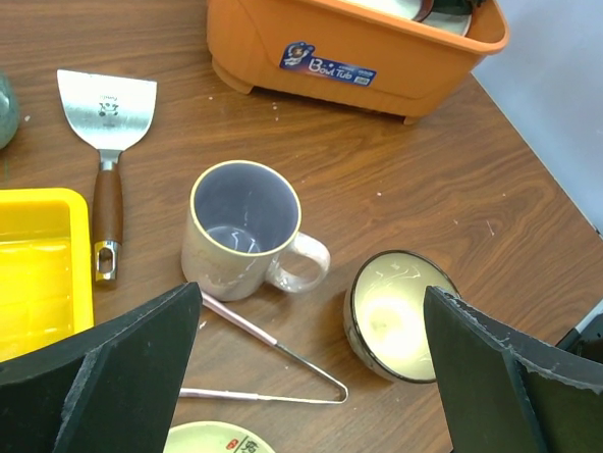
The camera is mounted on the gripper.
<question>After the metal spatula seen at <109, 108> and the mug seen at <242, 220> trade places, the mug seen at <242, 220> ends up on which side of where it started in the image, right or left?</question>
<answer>left</answer>
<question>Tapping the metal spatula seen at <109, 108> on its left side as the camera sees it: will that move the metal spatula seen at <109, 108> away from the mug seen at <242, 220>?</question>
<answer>no</answer>
